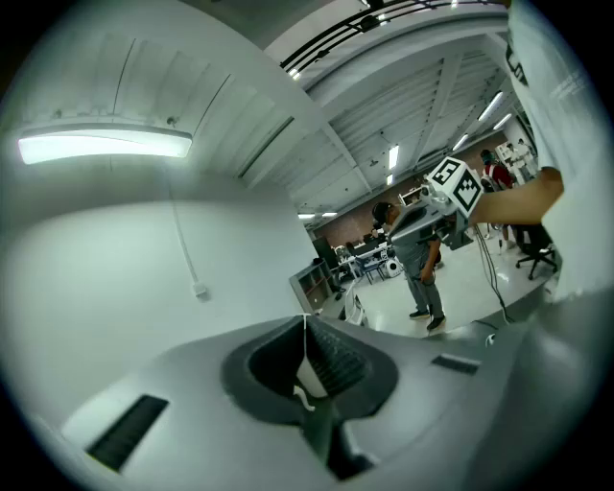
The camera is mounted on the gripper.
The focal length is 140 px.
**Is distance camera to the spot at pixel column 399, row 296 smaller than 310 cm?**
yes

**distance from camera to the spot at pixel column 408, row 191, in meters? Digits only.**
4.334

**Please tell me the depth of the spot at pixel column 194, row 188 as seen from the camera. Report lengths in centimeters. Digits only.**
119.7

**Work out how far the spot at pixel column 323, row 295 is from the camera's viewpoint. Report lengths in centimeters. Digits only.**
212.6

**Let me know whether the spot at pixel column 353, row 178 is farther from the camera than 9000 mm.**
no

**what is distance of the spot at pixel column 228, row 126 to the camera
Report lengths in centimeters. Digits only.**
101.0

